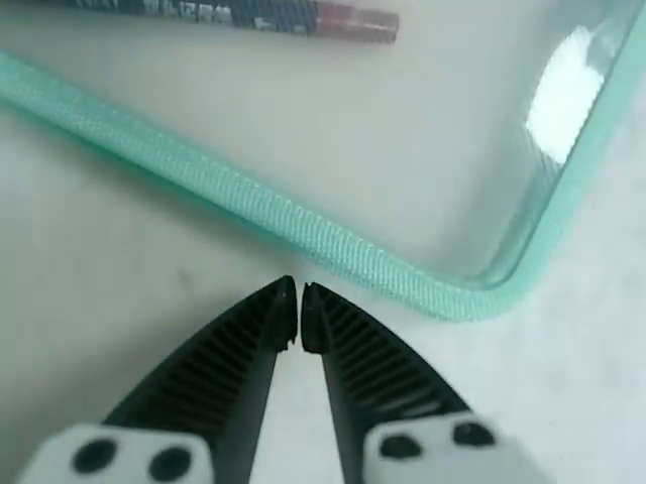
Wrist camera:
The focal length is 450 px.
The point at (517, 421) and the point at (283, 336): distance, in mm? Tell me briefly.
Answer: Estimated: 100mm.
depth from camera for the point at (517, 421)
Use mm. Tell me briefly.
Answer: About 168mm from the camera.
The point at (299, 420) and the point at (162, 438): which one is nearer to the camera? Answer in a sentence.
Answer: That's the point at (162, 438).
Give the depth of the point at (264, 257) relative to the camera. Use mm. Tell me briefly.
Answer: Close to 163mm.
Camera distance of the point at (43, 56), in mm? Answer in a sentence.
Answer: It's roughly 156mm from the lens.
What's the z-distance of the point at (492, 258) from the camera, in mm? Answer in a sentence.
Answer: It's roughly 171mm from the lens.
